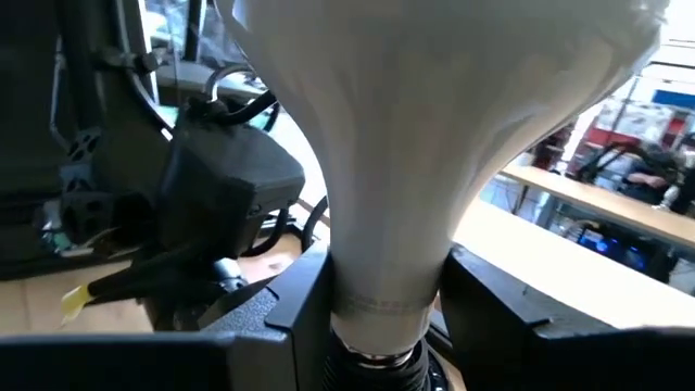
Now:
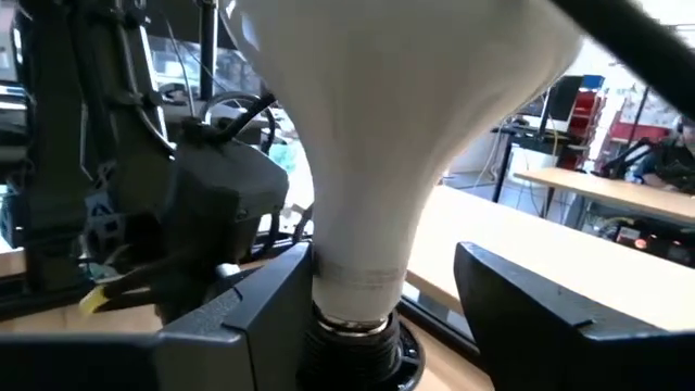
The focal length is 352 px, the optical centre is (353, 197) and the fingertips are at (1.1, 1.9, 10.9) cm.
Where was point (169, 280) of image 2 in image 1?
[164, 273]
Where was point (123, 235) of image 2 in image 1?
[110, 218]
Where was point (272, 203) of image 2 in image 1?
[286, 199]
